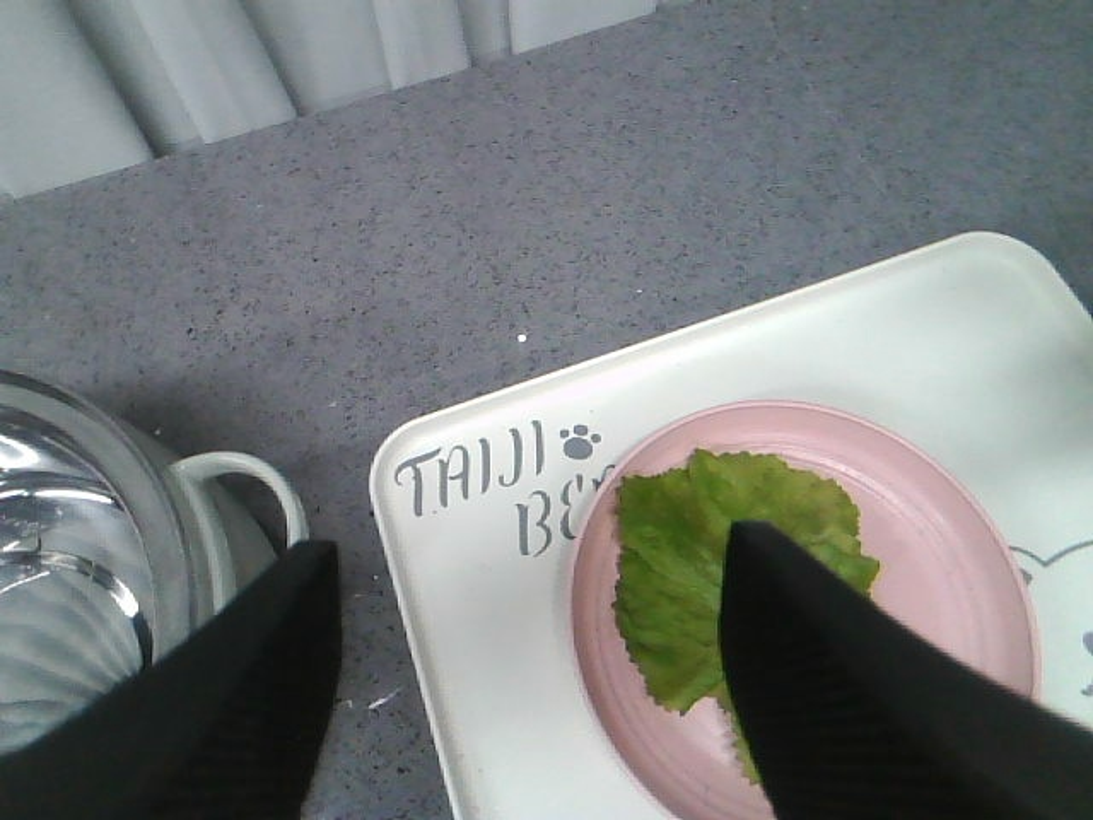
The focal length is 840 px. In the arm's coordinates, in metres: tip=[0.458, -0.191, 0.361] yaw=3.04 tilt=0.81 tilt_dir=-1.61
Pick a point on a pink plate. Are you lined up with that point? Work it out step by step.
Pink plate: at (950, 581)
Going straight down, the gripper lands at: (551, 708)
Gap right in the picture: about 0.185 m
Gap up in the picture: about 0.055 m
Picture right, in the arm's axes = (cos(yaw), sin(yaw)) = (cos(3.04), sin(3.04)) = (-0.995, 0.101)
Picture up, in the arm's axes = (-sin(yaw), cos(yaw)) = (-0.101, -0.995)
Move = gap right * picture right + gap up * picture up = 0.185 * (-0.995, 0.101) + 0.055 * (-0.101, -0.995) = (-0.190, -0.036) m
Goal = tip + move = (0.458, -0.191) + (-0.190, -0.036) = (0.268, -0.227) m
Distance to move = sqrt((-0.190)^2 + (-0.036)^2) = 0.193 m
Lined up (within 0.02 m)? 0.193 >= 0.02, so no
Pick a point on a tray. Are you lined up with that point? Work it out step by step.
Tray: at (953, 342)
Going straight down, the gripper lands at: (551, 708)
Gap right in the picture: about 0.212 m
Gap up in the picture: about 0.179 m
Picture right, in the arm's axes = (cos(yaw), sin(yaw)) = (cos(3.04), sin(3.04)) = (-0.995, 0.101)
Picture up, in the arm's axes = (-sin(yaw), cos(yaw)) = (-0.101, -0.995)
Move = gap right * picture right + gap up * picture up = 0.212 * (-0.995, 0.101) + 0.179 * (-0.101, -0.995) = (-0.229, -0.157) m
Goal = tip + move = (0.458, -0.191) + (-0.229, -0.157) = (0.229, -0.348) m
Distance to move = sqrt((-0.229)^2 + (-0.157)^2) = 0.278 m
Lined up (within 0.02 m)? 0.278 >= 0.02, so no
